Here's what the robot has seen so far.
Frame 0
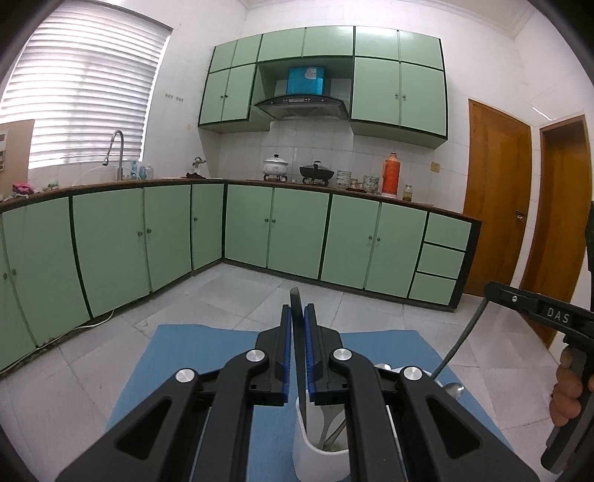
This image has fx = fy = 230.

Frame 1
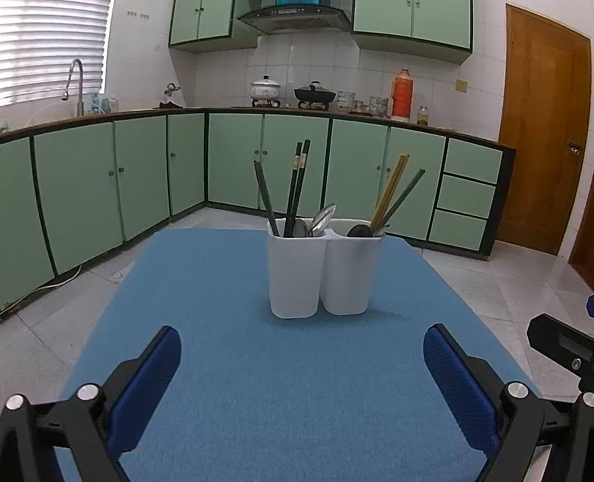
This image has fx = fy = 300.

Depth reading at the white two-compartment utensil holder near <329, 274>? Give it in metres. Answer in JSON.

{"value_m": 0.40}

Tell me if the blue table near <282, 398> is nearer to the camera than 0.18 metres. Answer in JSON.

{"value": false}

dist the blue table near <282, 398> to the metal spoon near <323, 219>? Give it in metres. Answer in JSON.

{"value_m": 0.23}

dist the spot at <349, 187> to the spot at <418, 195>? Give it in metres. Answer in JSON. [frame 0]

{"value_m": 0.75}

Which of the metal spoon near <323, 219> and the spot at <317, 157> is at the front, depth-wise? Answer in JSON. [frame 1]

{"value": "metal spoon near <323, 219>"}

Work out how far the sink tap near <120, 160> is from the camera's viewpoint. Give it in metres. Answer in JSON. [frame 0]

{"value_m": 1.18}

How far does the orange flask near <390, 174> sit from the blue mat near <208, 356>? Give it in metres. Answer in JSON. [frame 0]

{"value_m": 1.61}

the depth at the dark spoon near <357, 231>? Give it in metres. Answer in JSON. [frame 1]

{"value_m": 0.38}

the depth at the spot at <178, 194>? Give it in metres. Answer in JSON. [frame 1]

{"value_m": 1.98}

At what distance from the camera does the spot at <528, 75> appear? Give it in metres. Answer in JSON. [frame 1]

{"value_m": 1.58}

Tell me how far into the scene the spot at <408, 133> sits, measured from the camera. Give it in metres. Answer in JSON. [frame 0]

{"value_m": 1.48}

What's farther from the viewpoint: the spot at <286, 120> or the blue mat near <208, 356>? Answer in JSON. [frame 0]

{"value": "spot at <286, 120>"}

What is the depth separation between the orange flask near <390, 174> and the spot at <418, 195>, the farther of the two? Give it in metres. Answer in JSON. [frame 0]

{"value_m": 0.38}

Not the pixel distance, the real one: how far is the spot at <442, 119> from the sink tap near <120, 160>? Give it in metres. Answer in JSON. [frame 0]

{"value_m": 2.42}

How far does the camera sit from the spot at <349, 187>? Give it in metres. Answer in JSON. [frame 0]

{"value_m": 1.70}

